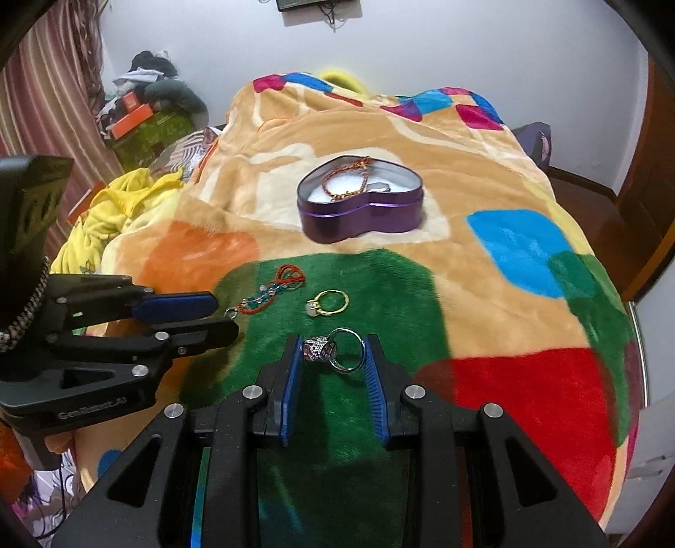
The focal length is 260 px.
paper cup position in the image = Not found
blanket (x, y) = (x=507, y=198)
the purple heart-shaped tin camera range (mm) = 182
